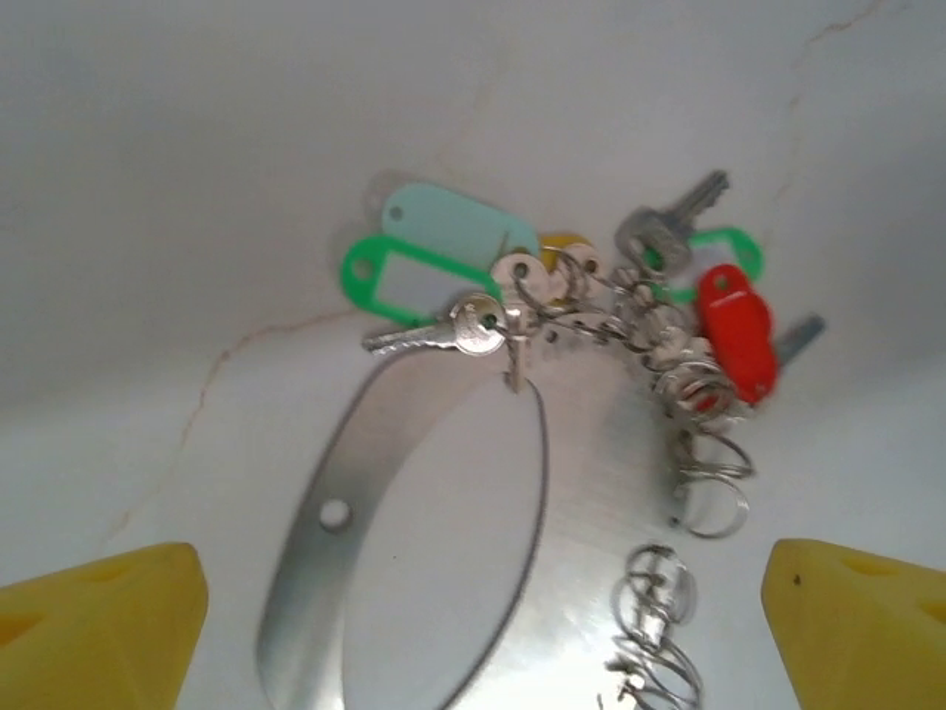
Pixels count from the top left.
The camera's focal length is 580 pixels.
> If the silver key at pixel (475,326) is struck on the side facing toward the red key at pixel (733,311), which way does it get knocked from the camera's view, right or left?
Left.
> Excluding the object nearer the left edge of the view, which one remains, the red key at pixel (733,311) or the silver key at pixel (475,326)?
The red key.
